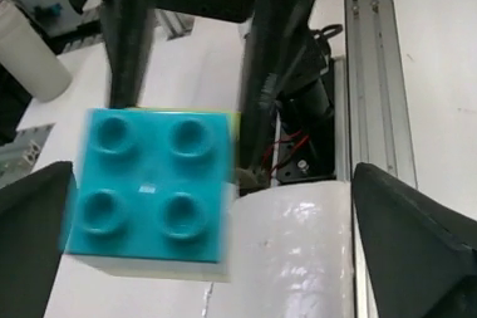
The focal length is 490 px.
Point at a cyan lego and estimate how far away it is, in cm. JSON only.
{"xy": [150, 197], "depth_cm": 9.7}
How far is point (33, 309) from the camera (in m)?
0.12
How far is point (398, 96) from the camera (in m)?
0.60
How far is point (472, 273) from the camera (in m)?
0.07
